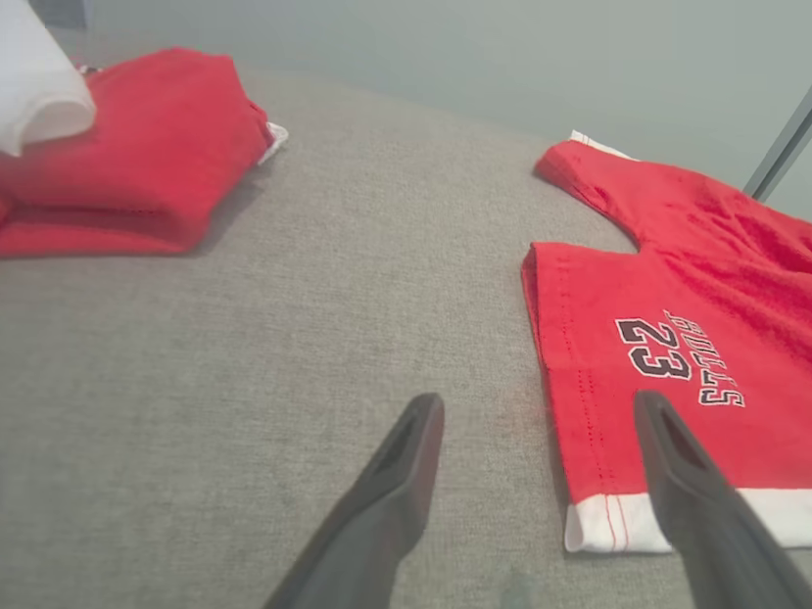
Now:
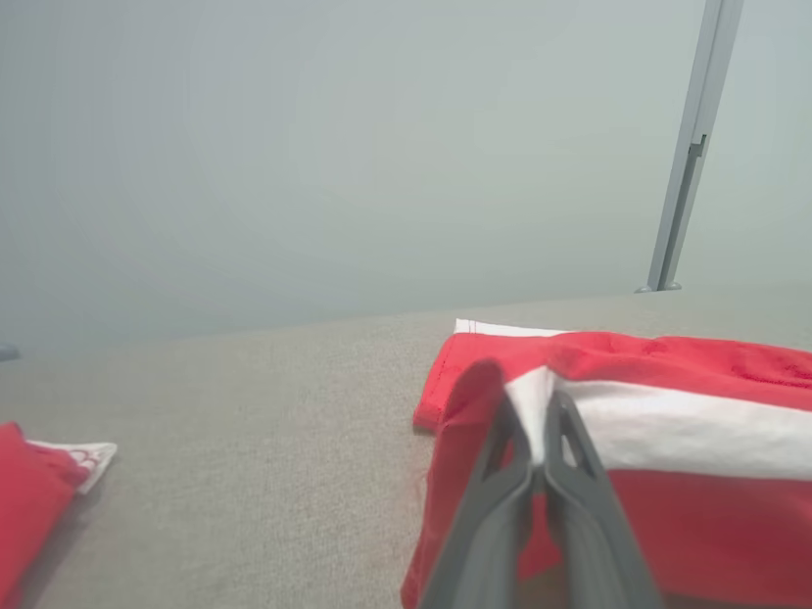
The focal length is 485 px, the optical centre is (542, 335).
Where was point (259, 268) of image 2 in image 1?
[376, 48]
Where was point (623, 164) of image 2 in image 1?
[764, 66]
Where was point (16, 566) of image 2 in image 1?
[221, 188]
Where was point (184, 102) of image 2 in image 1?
out of view
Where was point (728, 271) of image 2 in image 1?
[811, 219]
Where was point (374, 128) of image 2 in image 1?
out of view
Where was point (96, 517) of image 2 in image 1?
[271, 187]
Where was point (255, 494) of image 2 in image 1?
[417, 219]
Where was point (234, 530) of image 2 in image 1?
[402, 239]
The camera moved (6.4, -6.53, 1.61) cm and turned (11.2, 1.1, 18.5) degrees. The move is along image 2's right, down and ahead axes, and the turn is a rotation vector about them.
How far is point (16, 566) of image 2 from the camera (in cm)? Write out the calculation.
In image 1: (221, 188)
Lens distortion: too large to triangulate
Estimated depth ≈ 16.8 cm
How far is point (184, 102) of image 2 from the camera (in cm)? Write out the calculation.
In image 1: out of view, so can't triangulate
Estimated depth ≈ 48.9 cm
